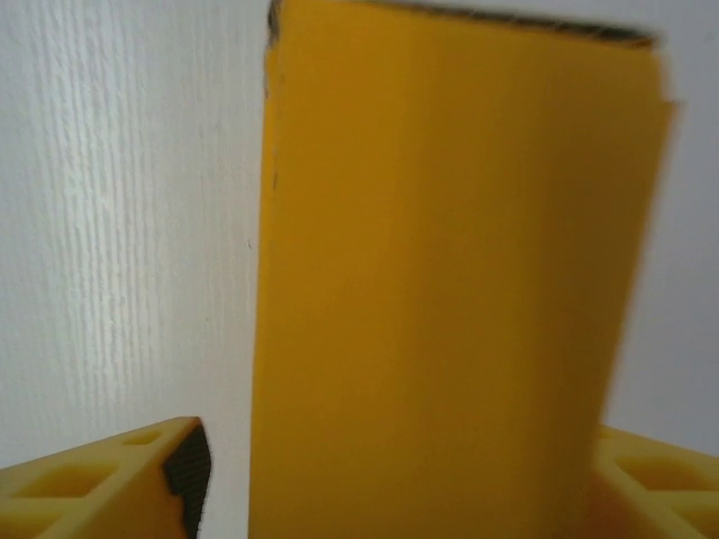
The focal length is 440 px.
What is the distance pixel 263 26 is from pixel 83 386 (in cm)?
13.5

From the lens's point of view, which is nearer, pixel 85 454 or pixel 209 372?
pixel 85 454

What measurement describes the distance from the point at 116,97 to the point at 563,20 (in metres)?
0.14

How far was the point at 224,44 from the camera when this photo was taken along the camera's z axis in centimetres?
13.2

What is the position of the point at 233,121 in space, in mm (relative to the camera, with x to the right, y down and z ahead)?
(-40, -46, 137)

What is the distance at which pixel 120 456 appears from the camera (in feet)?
0.24

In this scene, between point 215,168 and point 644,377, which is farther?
point 644,377

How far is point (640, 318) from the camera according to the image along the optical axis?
0.16m

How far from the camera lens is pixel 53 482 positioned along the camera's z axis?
6.8cm

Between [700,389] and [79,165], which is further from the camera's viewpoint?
[700,389]

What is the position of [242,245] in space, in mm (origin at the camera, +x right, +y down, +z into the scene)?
(-40, -8, 145)

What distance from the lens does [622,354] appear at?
162 millimetres

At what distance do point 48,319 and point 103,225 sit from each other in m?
0.04

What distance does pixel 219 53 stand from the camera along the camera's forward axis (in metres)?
0.13

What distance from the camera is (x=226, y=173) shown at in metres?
0.14

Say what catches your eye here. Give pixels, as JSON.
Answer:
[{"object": "box", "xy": [448, 281]}]

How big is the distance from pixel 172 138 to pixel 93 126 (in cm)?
2.4

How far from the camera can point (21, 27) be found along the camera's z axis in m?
0.13
